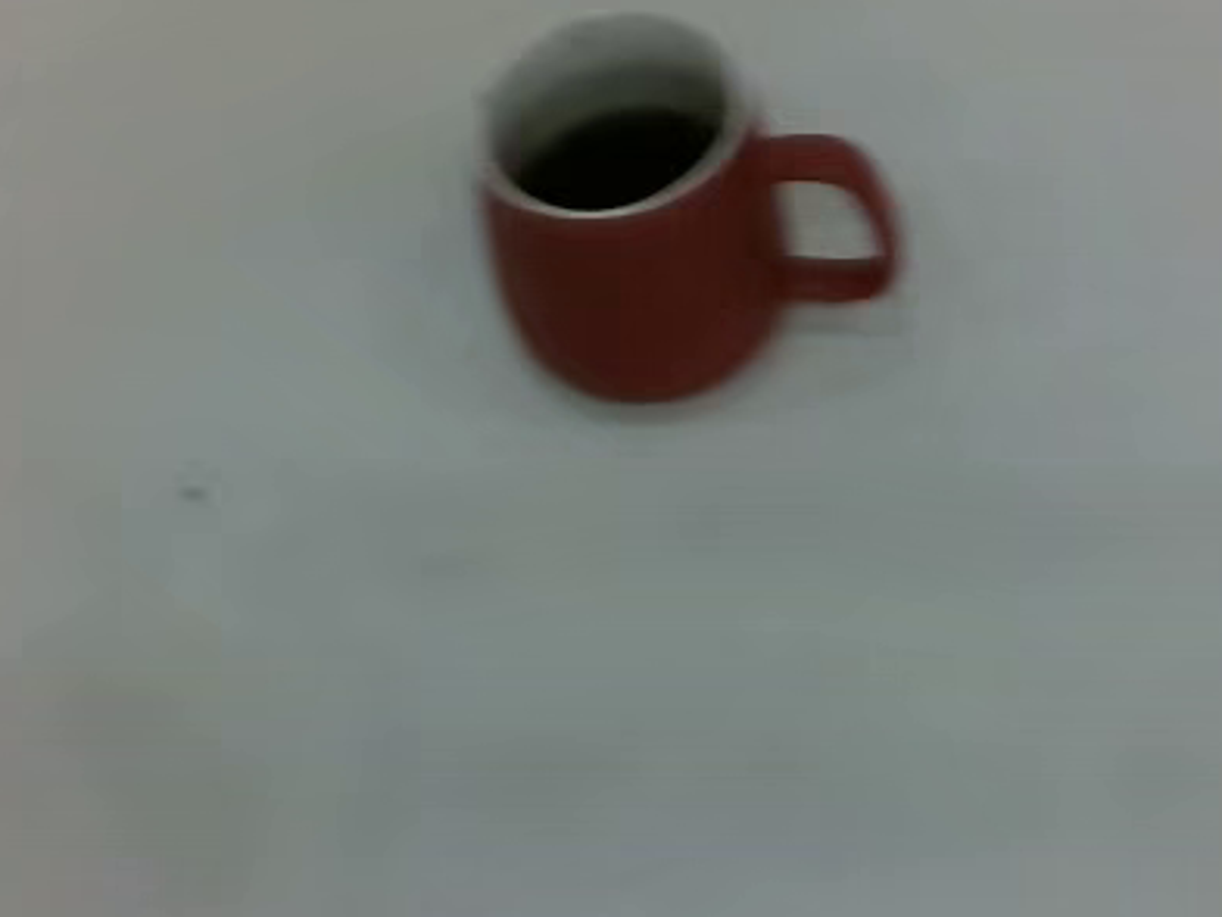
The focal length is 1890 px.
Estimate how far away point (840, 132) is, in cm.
57.6
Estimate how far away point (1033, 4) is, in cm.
59.1
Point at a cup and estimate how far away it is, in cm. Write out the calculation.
Location: (653, 272)
Edge pixels: (573, 27), (755, 353)
Apparent span = sqrt((755 - 573)**2 + (353 - 27)**2) = 373 px
Physical span ~ 10.2 cm
Distance from the camera = focal length * physical span / apparent span = 1890 * 10.2 / 373 = 51.7 cm
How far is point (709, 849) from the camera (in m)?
0.47
